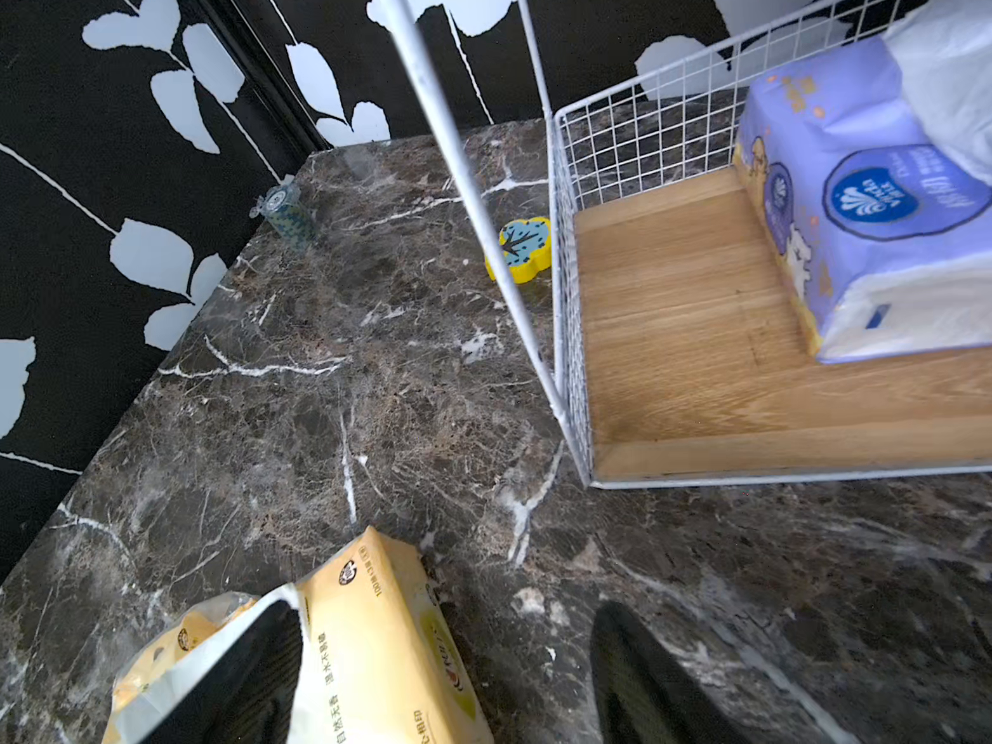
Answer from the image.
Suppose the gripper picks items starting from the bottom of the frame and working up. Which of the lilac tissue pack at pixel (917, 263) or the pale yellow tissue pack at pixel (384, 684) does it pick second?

The lilac tissue pack

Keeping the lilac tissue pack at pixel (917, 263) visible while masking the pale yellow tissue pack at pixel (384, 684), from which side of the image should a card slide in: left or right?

Left

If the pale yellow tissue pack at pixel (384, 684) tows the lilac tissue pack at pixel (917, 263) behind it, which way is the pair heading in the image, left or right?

Left

